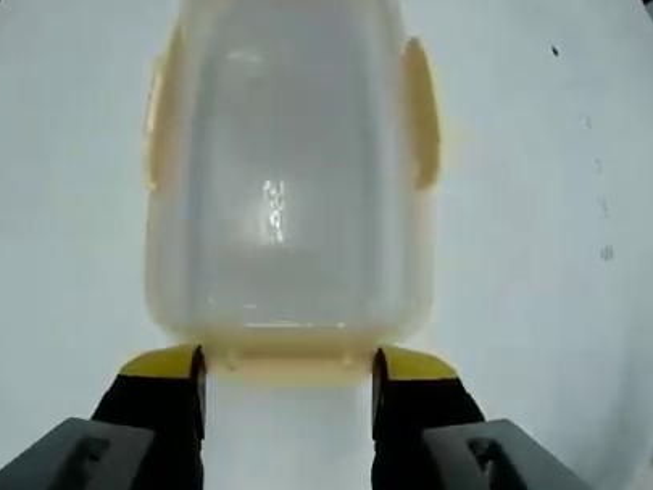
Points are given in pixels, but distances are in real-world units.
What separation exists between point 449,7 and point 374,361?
0.954ft

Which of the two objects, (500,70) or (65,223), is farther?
(500,70)

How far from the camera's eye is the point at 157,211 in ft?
0.575

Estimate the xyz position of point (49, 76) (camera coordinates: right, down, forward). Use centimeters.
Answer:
(-20.3, -11.9, 16.6)

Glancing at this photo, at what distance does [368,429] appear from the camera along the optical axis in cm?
19.6

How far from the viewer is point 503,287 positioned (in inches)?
8.70

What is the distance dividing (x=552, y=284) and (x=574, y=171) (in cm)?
10.6

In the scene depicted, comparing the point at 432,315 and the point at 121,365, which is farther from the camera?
the point at 432,315

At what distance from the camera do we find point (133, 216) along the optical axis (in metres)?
0.177

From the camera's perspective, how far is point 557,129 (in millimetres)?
246

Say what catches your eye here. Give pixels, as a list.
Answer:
- container (286, 163)

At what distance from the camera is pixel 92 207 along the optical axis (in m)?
0.172

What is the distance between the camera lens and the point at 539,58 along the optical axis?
0.252 m

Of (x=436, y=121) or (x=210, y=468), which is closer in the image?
(x=210, y=468)

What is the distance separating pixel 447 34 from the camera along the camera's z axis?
0.230 metres

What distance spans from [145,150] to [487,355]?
264mm

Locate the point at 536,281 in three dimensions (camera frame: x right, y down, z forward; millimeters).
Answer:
(162, 33, 228)

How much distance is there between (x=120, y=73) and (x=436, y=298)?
10.20 inches
